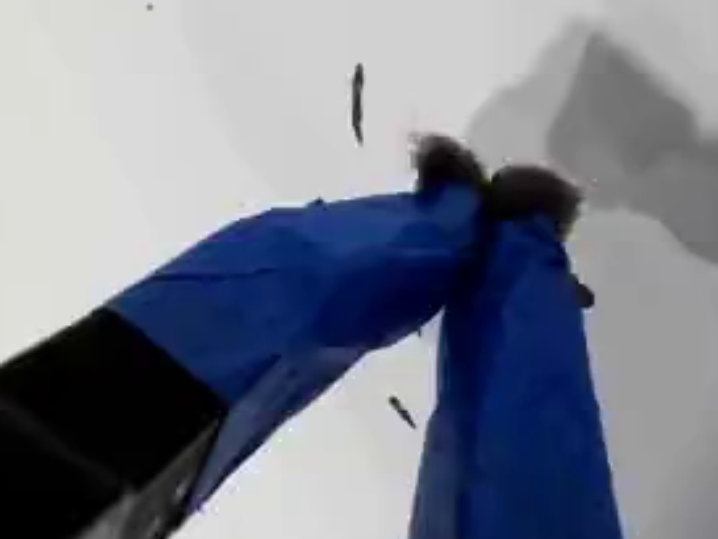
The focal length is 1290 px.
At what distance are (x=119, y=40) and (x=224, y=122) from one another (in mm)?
31

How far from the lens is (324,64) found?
213mm

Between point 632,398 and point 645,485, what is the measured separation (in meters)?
0.013

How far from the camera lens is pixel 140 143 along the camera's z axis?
0.810 ft

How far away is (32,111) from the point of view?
0.267m

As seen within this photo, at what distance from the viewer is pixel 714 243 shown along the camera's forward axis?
0.563 ft

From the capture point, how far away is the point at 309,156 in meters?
0.218

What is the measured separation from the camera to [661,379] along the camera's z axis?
18.0cm

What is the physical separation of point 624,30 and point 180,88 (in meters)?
0.092

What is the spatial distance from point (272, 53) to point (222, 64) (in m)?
0.013

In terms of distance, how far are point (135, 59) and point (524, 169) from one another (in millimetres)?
88

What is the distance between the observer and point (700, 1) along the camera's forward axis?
16.7 centimetres

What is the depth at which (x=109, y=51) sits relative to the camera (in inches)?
9.78

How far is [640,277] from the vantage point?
18.0 centimetres

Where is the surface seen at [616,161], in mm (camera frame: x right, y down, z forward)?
(36, -15, 179)

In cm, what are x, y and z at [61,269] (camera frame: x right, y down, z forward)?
(-6.1, 0.0, 27.1)

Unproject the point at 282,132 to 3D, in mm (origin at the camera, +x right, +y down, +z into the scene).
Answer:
(-13, -23, 221)
